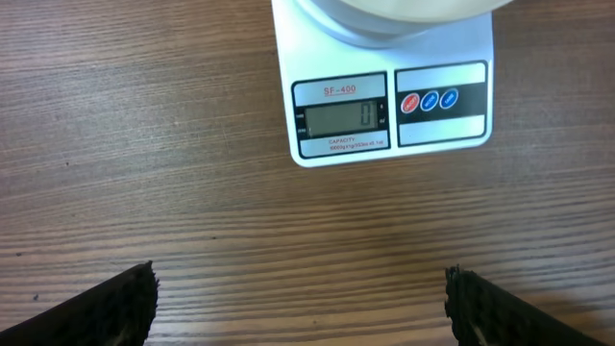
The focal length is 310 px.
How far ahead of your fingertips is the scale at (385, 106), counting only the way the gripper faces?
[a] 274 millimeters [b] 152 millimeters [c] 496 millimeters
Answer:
[b] 152 millimeters
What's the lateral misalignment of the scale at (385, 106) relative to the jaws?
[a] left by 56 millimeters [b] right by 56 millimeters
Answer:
[b] right by 56 millimeters
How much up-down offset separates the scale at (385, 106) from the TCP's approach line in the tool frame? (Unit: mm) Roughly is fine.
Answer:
Up by 17 millimeters.
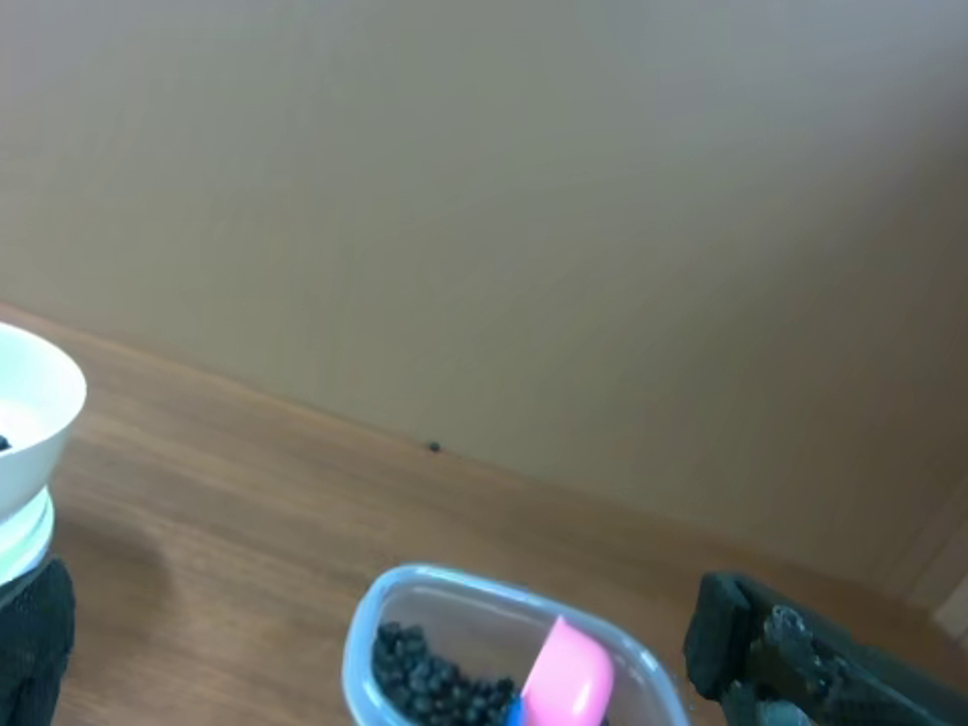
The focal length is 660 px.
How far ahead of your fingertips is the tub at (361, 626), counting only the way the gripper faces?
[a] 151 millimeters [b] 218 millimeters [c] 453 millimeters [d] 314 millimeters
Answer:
[a] 151 millimeters
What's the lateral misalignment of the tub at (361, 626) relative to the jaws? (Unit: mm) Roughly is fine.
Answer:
Left by 15 millimeters.
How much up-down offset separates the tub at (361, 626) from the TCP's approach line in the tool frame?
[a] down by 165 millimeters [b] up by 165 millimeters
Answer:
[a] down by 165 millimeters
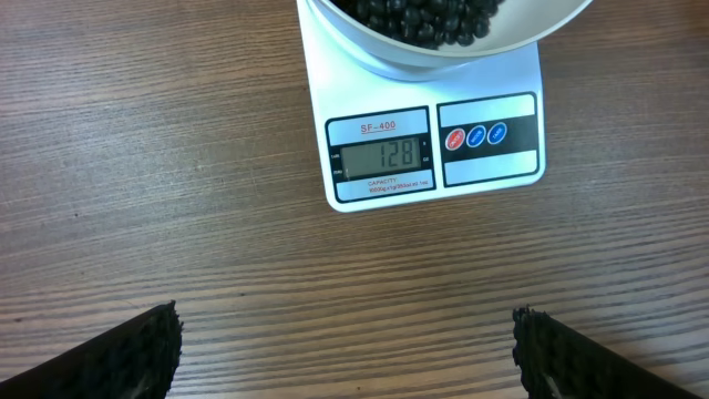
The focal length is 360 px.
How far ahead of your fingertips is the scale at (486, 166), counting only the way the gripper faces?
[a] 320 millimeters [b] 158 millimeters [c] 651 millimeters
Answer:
[b] 158 millimeters
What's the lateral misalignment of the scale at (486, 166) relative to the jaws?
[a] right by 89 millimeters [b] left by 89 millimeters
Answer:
[a] right by 89 millimeters
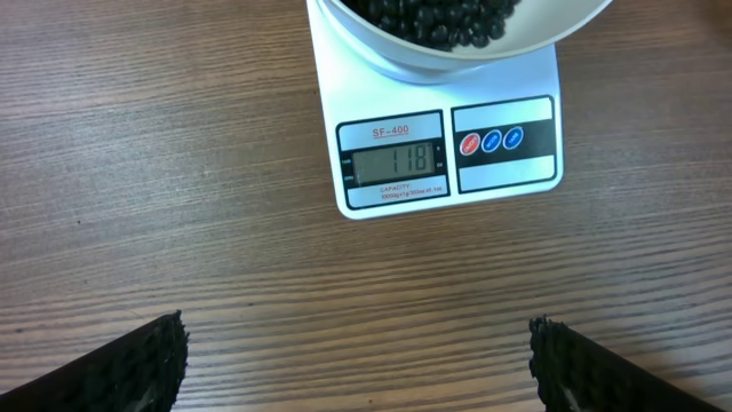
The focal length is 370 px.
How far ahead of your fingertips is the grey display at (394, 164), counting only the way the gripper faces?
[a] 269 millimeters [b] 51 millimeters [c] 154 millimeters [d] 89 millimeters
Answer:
[c] 154 millimeters
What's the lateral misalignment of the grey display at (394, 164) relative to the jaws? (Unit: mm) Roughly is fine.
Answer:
Right by 18 millimeters.
